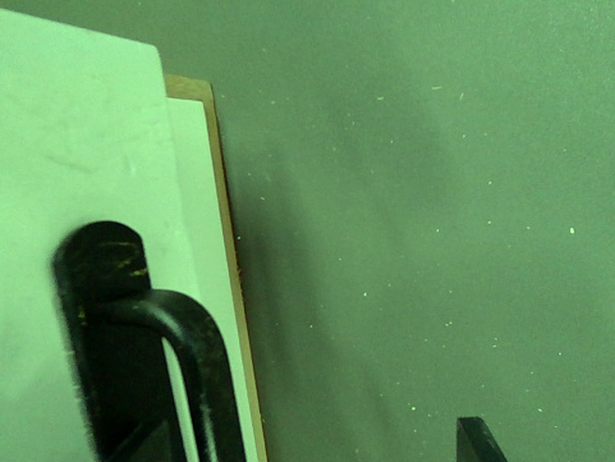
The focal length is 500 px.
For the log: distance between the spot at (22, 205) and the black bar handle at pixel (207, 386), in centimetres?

5.8

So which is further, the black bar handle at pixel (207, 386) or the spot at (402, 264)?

spot at (402, 264)

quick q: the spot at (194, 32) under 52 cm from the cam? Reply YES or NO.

YES

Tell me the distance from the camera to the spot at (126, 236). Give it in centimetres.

13.3

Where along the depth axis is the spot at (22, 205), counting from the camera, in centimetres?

11.6

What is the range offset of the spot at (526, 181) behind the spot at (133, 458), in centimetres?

10.5

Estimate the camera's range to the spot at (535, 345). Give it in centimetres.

24.2

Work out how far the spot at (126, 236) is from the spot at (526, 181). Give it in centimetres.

18.3

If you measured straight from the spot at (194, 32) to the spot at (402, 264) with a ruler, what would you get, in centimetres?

18.2

